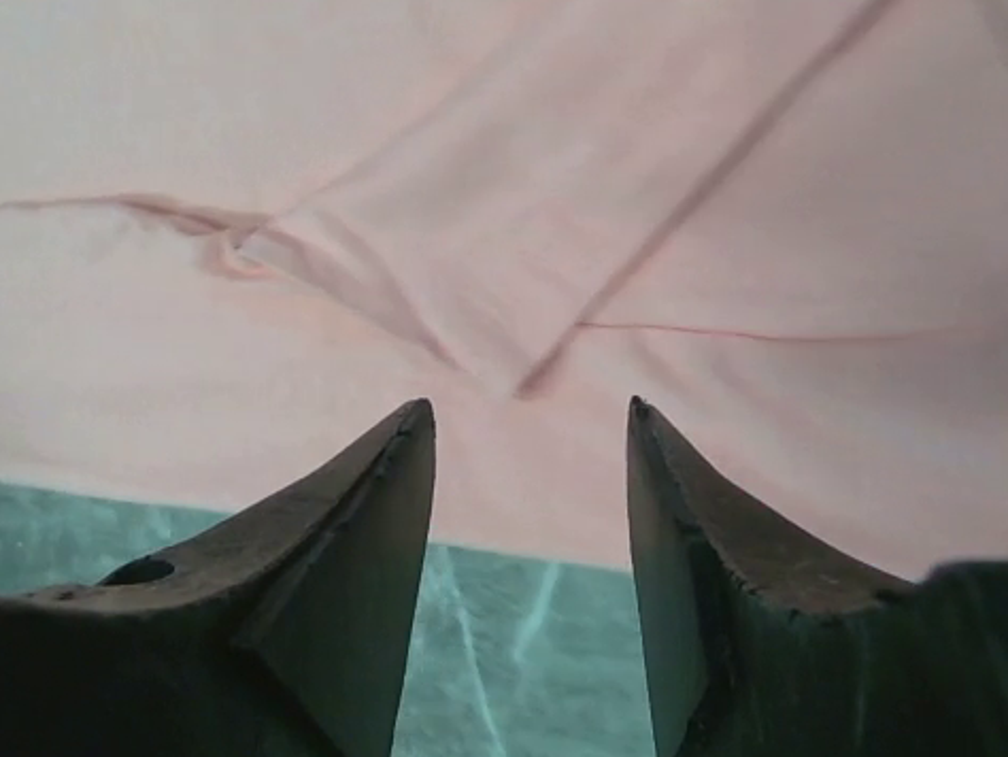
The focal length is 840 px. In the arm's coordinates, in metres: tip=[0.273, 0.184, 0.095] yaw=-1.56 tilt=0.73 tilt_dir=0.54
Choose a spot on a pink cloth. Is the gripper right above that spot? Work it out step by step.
Pink cloth: at (532, 122)
Spot straight below the gripper: (667, 317)
Gap right in the image ≈ -0.037 m
Gap up in the image ≈ 0.050 m
Image right, in the arm's axes = (cos(yaw), sin(yaw)) = (cos(-1.56), sin(-1.56)) = (0.011, -1.000)
Image up, in the arm's axes = (-sin(yaw), cos(yaw)) = (1.000, 0.011)
Move = gap right · image right + gap up · image up = -0.037 · (0.011, -1.000) + 0.050 · (1.000, 0.011) = (0.050, 0.038) m
Target = tip + move = (0.273, 0.184) + (0.050, 0.038) = (0.323, 0.222) m
Distance to move = √(0.050² + 0.038²) = 0.063 m
Lined up (within 0.02 m)? 0.063 ≥ 0.02, so no
